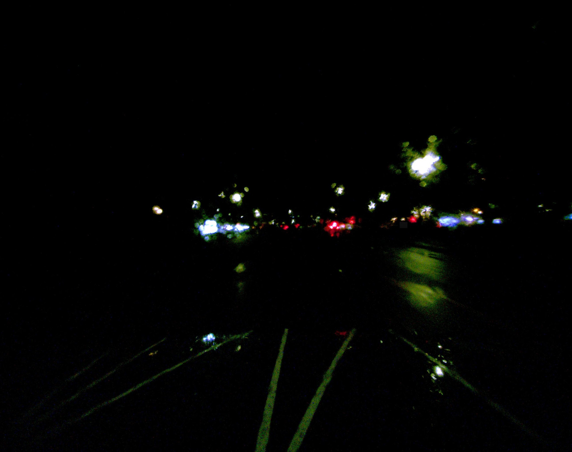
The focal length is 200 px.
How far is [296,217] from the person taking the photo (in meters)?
43.1

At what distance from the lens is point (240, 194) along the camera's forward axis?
3877cm

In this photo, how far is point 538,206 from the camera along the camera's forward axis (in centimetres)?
4943

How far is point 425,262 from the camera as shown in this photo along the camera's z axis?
8274 mm

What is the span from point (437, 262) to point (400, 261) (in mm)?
1470

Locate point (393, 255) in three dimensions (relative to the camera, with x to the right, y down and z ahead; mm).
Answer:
(5513, 1398, 10395)

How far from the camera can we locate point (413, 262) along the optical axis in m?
8.42

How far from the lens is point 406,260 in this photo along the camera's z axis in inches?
350

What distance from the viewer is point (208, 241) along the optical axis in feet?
60.3

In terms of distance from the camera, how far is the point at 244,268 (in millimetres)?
8222

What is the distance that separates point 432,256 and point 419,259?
1227 millimetres

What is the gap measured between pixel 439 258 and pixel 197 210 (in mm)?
62627

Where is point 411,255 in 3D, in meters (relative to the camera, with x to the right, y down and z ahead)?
(6.43, 1.38, 10.41)

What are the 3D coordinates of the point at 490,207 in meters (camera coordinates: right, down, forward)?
(52.79, -5.27, 52.09)

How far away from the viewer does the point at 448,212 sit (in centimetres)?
5535

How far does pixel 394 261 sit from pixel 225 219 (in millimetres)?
45906

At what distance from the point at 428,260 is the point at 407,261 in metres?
1.14
